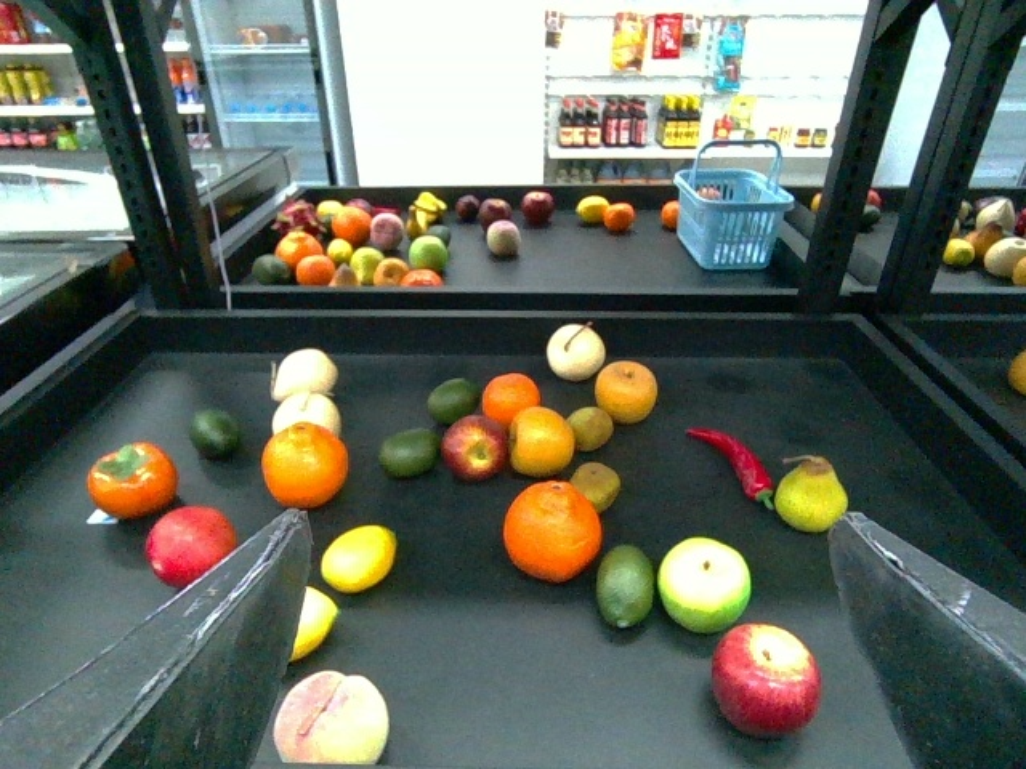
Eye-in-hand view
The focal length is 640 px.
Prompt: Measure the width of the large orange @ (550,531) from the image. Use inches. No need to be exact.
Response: 4 inches

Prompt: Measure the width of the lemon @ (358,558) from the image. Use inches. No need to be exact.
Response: 3 inches

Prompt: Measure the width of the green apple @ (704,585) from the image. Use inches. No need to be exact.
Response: 3 inches

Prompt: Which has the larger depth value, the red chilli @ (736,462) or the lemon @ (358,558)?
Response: The red chilli

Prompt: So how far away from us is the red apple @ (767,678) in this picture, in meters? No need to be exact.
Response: 0.49 meters

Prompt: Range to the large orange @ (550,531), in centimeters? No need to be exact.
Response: 62 centimeters

